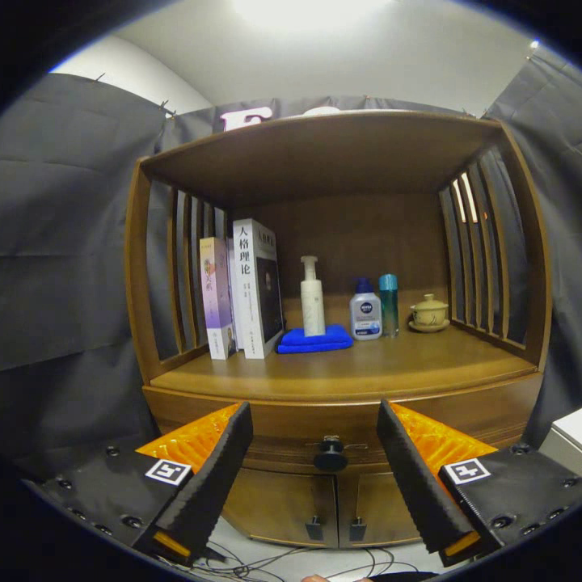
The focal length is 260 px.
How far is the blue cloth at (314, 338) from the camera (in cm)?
46.3
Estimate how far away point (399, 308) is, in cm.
59.7
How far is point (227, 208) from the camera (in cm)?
59.1
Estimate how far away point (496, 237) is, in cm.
33.2
